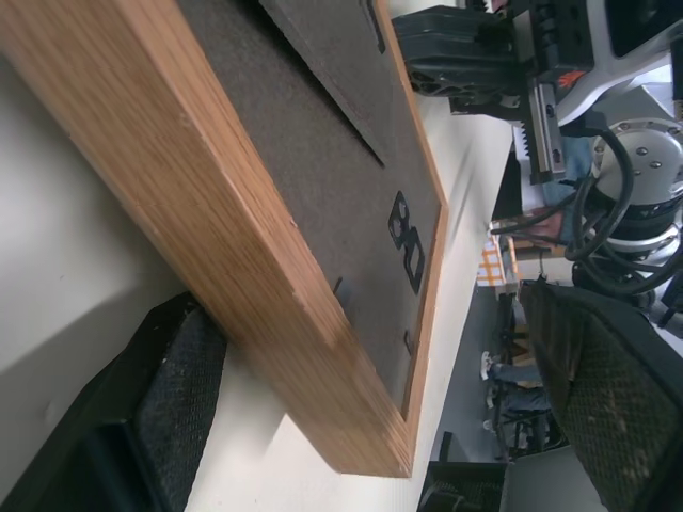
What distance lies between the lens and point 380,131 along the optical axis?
0.128 m

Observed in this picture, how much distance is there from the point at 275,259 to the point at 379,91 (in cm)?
8.8

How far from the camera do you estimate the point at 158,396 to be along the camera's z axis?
0.062 m

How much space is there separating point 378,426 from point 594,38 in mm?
178

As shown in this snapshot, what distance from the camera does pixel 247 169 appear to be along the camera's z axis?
6.7 centimetres

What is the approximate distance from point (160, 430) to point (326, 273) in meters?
0.038

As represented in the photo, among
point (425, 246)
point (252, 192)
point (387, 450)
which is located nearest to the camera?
point (252, 192)

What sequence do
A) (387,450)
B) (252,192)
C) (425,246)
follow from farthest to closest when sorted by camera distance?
(425,246) → (387,450) → (252,192)

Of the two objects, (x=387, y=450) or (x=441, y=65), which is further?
(x=441, y=65)

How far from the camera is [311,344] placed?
7.6 centimetres

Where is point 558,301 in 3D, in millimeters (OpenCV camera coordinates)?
(43, 9, 83)

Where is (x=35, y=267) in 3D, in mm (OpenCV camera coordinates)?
(-51, 2, 69)

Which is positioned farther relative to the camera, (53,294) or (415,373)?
(415,373)

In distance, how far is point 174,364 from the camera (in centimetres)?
6.7

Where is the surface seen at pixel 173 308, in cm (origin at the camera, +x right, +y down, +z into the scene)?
(-3.0, 0.9, 7.5)

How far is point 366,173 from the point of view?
113 mm

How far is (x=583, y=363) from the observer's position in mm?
74

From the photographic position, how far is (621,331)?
67mm

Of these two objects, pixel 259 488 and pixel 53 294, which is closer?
pixel 53 294

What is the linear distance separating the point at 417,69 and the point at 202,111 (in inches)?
5.59

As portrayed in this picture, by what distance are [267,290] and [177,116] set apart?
0.099ft

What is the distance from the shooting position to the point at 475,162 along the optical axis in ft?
1.101

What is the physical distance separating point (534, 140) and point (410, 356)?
0.118 meters
